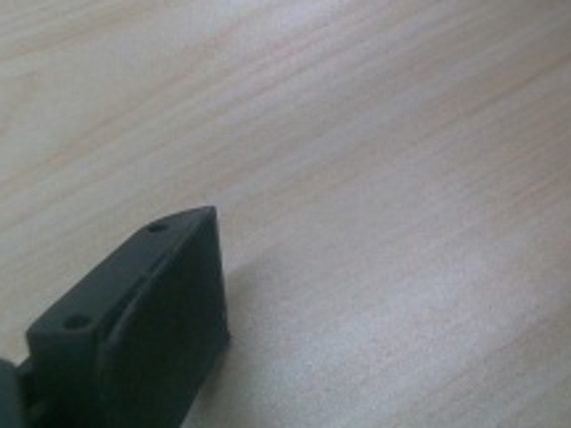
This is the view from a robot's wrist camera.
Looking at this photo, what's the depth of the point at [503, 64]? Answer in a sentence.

The distance from the camera to the point at [503, 64] is 13.9cm.

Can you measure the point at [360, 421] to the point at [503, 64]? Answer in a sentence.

A straight line from the point at [360, 421] to the point at [503, 64] would be 9.3cm long.

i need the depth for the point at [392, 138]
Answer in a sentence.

As far as I can tell, the point at [392, 138] is 13.4cm from the camera.

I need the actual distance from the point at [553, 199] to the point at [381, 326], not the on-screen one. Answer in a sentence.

The point at [553, 199] and the point at [381, 326] sit about 4.8cm from each other.

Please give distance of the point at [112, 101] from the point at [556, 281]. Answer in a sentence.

The segment joining the point at [112, 101] and the point at [556, 281] has a length of 11.3cm.

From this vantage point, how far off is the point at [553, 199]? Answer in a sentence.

The camera is separated from the point at [553, 199] by 12.0cm.

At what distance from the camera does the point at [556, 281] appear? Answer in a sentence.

The scene depth at the point at [556, 281] is 11.2cm.

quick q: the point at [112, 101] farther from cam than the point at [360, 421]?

yes

